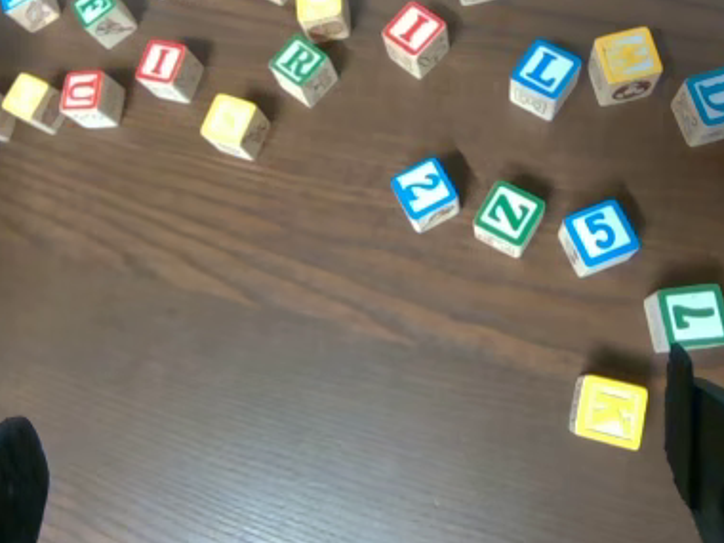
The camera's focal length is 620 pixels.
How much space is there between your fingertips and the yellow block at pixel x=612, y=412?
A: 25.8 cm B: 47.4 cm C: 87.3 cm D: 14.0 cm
A
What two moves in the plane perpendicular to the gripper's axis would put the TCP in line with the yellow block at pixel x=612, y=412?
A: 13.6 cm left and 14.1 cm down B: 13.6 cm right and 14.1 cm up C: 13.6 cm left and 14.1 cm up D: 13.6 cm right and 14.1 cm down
D
